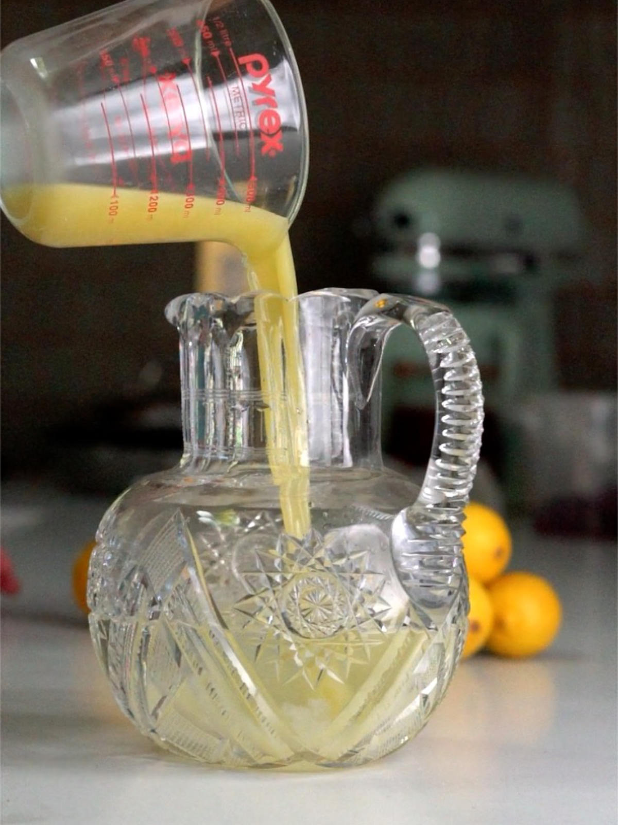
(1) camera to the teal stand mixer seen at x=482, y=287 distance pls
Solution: From the viewpoint of this photo, the teal stand mixer seen at x=482, y=287 is 5.5 ft away.
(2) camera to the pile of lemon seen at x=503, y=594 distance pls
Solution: From the viewpoint of this photo, the pile of lemon seen at x=503, y=594 is 3.9 ft away.
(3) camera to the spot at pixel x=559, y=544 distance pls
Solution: From the viewpoint of this photo, the spot at pixel x=559, y=544 is 5.6 ft away.
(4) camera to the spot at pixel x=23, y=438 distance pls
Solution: From the viewpoint of this photo, the spot at pixel x=23, y=438 is 5.6 ft away.
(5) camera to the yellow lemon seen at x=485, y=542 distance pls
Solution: From the viewpoint of this photo, the yellow lemon seen at x=485, y=542 is 4.0 ft away.
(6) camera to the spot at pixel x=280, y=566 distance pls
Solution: From the viewpoint of this photo, the spot at pixel x=280, y=566 is 3.0 ft away.
